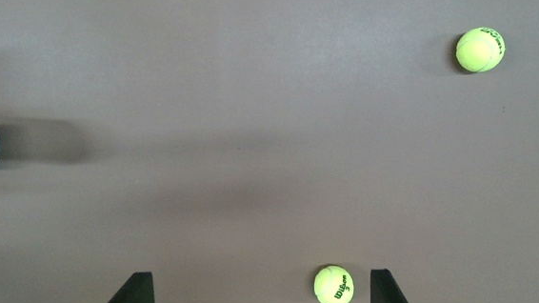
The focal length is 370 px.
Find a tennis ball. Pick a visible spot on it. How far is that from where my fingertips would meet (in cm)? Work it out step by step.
Where the fingertips would meet: at (262, 275), depth ≈ 16.4 cm
Tennis ball: at (334, 285), depth ≈ 61.1 cm
Forward = object depth - fingertip depth = 61.1 - 16.4 = 44.7 cm
Right of the fingertips ≈ 9.0 cm
Down from the fingertips ≈ 17.9 cm
Straight-line distance = sqrt(forward^2 + right^2 + down^2) = sqrt(44.7^2 + 9.0^2 + 17.9^2) = 49.0 cm
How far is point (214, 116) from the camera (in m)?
0.624
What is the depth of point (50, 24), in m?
0.603
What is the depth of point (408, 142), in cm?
62.4
